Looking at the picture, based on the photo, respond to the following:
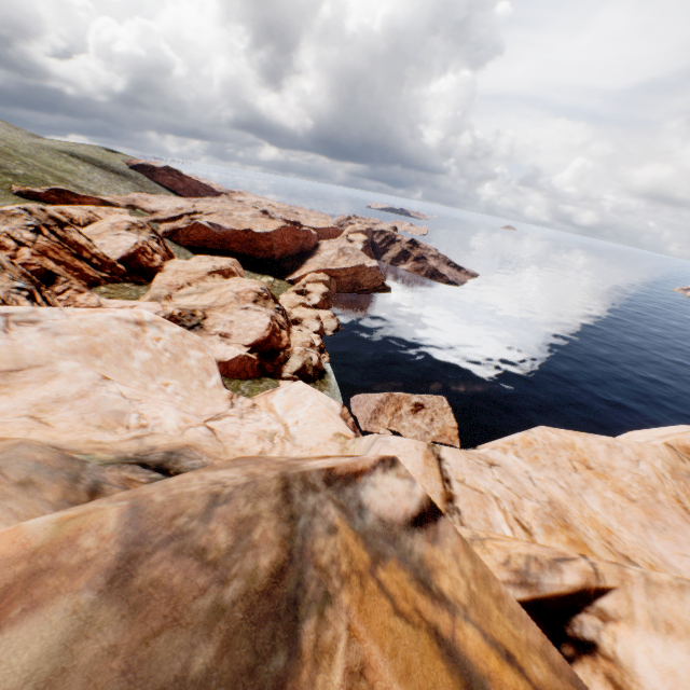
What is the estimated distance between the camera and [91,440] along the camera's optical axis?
8406 millimetres

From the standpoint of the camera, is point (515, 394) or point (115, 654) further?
point (515, 394)

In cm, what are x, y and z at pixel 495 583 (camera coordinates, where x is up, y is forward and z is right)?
(-296, 427, 186)

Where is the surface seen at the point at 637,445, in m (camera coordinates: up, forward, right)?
(-3.93, 13.44, 11.40)

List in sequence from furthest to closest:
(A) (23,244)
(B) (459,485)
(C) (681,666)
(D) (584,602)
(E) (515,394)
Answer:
(E) (515,394) > (A) (23,244) > (B) (459,485) > (D) (584,602) > (C) (681,666)

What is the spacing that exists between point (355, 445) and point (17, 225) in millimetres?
49396

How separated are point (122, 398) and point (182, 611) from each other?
9511 mm

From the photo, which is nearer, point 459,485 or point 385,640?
point 385,640

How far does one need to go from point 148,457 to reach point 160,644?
21.2 feet

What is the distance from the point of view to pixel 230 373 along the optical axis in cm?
3912

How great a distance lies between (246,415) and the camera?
13109mm

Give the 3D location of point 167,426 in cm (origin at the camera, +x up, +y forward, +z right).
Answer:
(-245, 1038, -533)

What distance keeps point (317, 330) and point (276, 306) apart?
34.2 feet

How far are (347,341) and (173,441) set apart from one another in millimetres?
52198

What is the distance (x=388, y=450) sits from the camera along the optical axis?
10109 mm

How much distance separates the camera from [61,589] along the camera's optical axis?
2.96 meters

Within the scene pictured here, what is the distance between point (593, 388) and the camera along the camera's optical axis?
61.2 m

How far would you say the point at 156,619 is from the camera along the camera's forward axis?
110 inches

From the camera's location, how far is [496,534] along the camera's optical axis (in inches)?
292

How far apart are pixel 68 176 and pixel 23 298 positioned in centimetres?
6541

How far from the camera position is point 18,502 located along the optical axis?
427 cm

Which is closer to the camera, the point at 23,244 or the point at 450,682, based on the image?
the point at 450,682

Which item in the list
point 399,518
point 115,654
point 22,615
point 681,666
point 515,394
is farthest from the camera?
point 515,394
